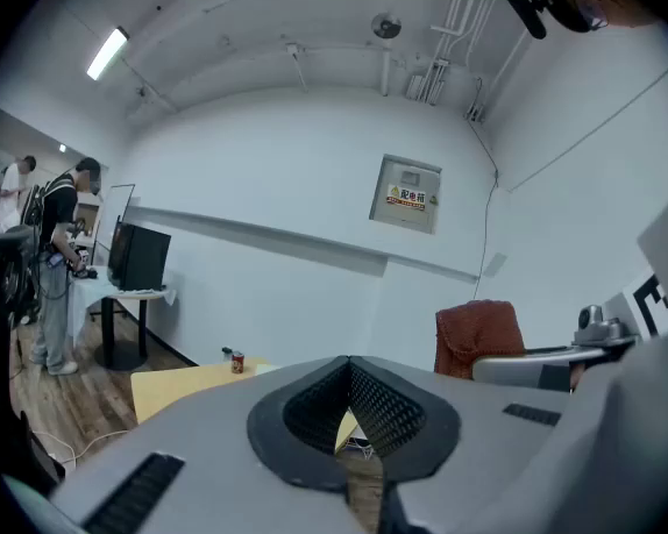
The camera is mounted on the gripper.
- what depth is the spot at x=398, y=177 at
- 1.199m
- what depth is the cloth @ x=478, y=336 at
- 0.117m
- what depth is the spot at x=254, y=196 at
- 1.294m
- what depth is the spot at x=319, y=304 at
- 1.285m
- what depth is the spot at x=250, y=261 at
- 1.407m
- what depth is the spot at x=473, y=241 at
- 1.024m
